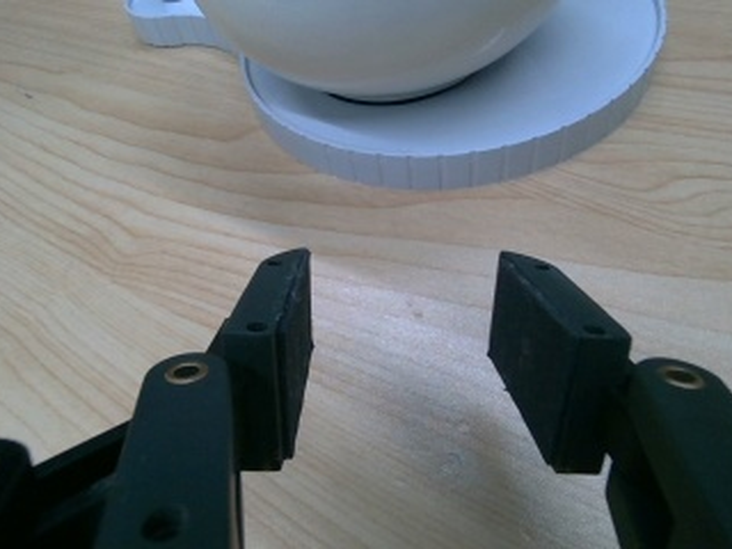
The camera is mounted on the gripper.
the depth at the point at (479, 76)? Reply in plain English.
Around 17.9 cm.

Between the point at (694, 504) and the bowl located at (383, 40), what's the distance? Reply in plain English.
The distance is about 12.1 cm.

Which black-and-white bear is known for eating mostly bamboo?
The giant panda eats mostly bamboo.

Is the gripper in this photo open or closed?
The gripper is open, with a clear gap between its two fingers.

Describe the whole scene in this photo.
A black two-fingered gripper reaches over a light wooden surface with visible grain. Beyond it, a glossy white rounded object, partly cut off by the top of the photo, sits on a pale round base with a ridged edge.

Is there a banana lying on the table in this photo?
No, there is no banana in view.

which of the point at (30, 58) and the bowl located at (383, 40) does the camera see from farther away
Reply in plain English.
Farther: the point at (30, 58)

